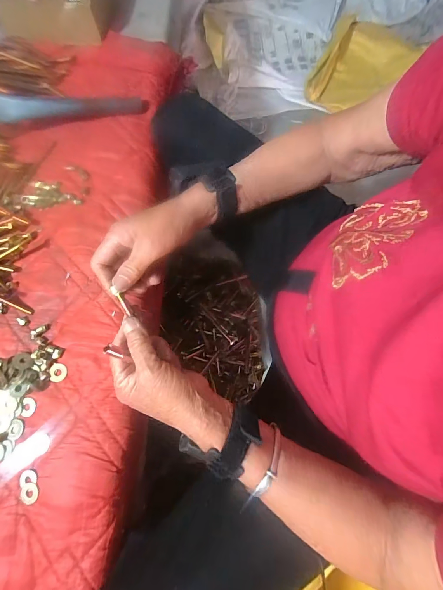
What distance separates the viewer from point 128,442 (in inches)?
14.52

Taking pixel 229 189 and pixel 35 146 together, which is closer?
pixel 229 189

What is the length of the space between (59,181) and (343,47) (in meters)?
1.040

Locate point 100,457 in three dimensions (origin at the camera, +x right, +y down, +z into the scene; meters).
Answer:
(-0.145, 0.186, 0.355)

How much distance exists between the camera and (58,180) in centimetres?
42.4

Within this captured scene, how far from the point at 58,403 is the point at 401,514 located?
1.188ft

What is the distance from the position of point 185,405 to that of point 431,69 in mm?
340

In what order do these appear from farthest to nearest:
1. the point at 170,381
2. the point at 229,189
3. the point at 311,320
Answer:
the point at 311,320, the point at 229,189, the point at 170,381

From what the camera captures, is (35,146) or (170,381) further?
(35,146)

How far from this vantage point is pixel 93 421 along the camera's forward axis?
36.3cm

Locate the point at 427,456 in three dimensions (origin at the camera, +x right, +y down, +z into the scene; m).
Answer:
(0.143, 0.112, 0.236)

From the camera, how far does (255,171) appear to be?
326mm

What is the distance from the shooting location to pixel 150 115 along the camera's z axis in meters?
0.451

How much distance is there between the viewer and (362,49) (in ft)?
3.052

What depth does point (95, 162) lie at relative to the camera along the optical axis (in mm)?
426

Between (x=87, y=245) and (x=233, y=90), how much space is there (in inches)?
35.94

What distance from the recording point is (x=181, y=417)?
278 mm

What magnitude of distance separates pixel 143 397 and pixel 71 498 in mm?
176

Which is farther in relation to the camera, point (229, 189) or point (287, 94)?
point (287, 94)

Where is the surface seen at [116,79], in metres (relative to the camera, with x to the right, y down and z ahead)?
(-0.184, -0.375, 0.463)

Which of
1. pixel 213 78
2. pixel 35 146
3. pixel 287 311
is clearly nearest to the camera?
pixel 287 311

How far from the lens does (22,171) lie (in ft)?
1.402

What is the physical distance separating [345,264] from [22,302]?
0.404 metres
